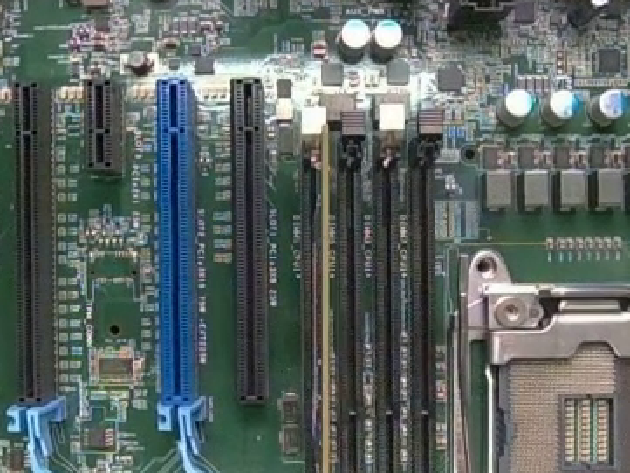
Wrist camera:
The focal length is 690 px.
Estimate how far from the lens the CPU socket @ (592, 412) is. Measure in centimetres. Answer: Depth: 19.6 cm.
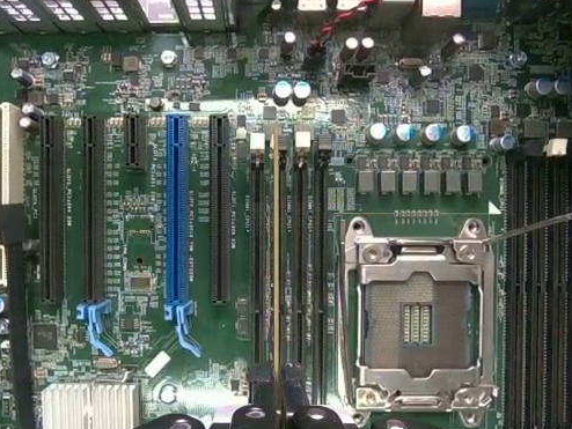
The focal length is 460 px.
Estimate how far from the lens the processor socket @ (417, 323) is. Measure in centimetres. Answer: Depth: 22.4 cm.
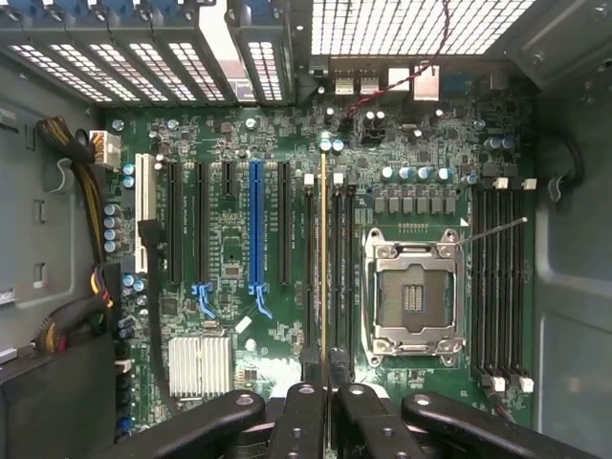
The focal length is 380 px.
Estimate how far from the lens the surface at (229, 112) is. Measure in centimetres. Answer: Depth: 28.2 cm.
